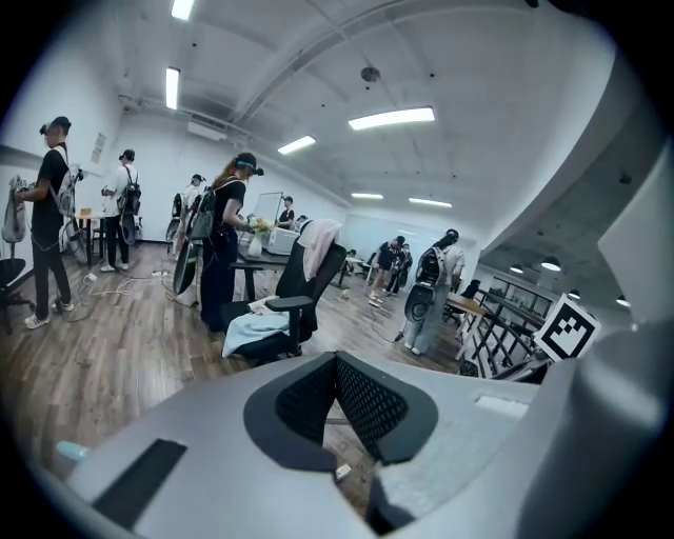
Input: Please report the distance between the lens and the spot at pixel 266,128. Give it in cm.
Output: The camera is 322.8 centimeters from the spot at pixel 266,128.
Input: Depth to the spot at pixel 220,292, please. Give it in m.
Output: 1.175 meters or so.
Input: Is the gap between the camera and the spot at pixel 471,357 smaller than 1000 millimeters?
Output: No.
